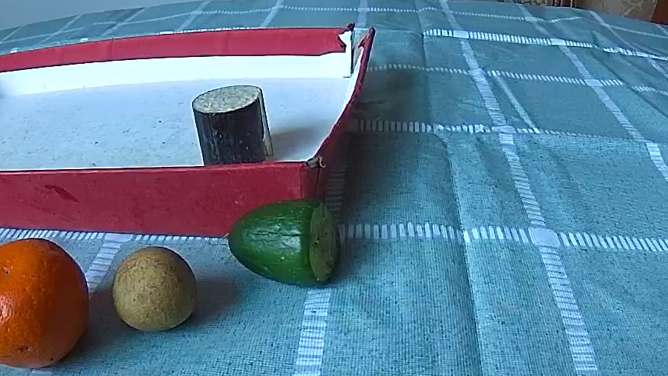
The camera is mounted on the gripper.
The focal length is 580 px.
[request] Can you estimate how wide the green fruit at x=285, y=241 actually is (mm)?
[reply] 28 millimeters.
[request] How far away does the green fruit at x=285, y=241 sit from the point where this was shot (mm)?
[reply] 194 millimeters.
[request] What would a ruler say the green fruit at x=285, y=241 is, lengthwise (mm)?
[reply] 40 millimeters.
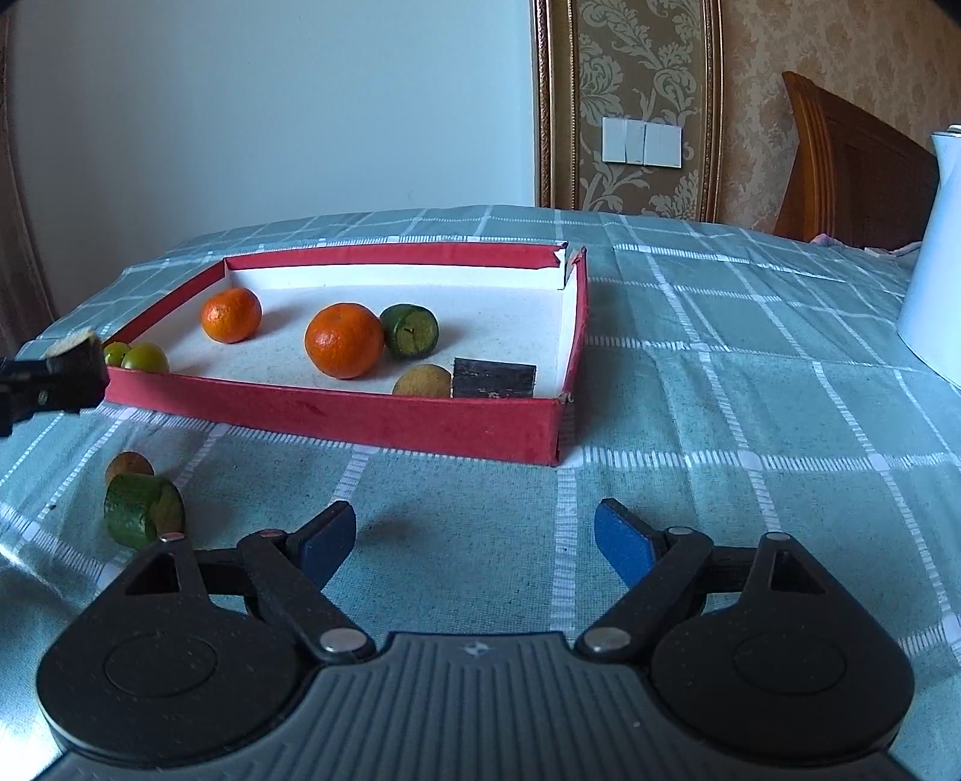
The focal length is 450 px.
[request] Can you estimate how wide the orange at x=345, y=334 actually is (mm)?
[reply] 43 millimeters.
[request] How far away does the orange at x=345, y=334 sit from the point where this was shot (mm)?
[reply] 229 millimeters.
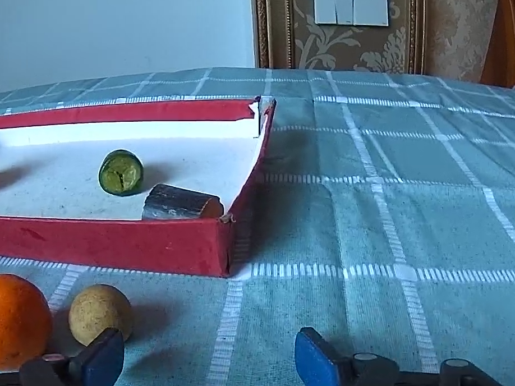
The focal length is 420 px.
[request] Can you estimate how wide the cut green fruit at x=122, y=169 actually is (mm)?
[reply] 30 millimeters.
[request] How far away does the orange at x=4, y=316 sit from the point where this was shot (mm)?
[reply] 156 millimeters.
